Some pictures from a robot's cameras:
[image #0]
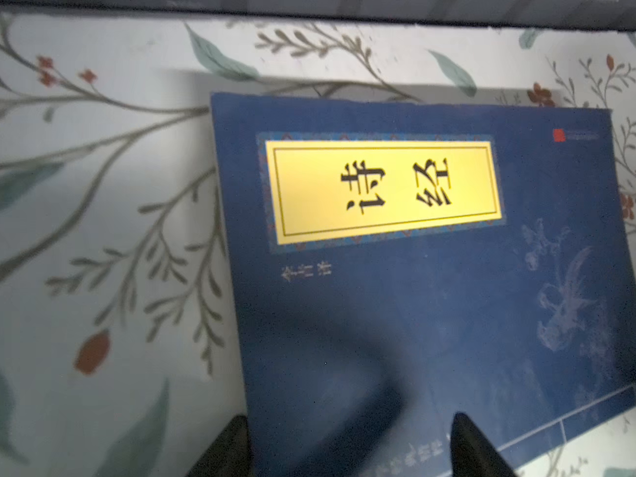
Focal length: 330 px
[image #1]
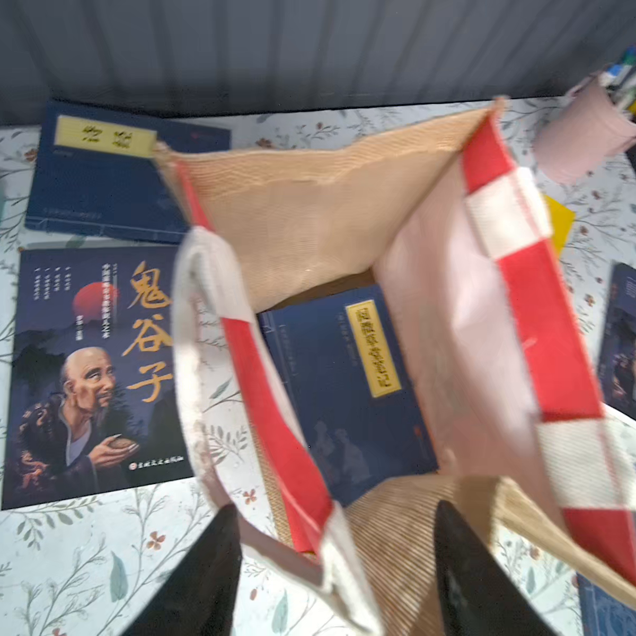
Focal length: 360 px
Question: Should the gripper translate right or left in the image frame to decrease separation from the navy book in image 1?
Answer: Left.

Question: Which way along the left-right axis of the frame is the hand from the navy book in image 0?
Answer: Left.

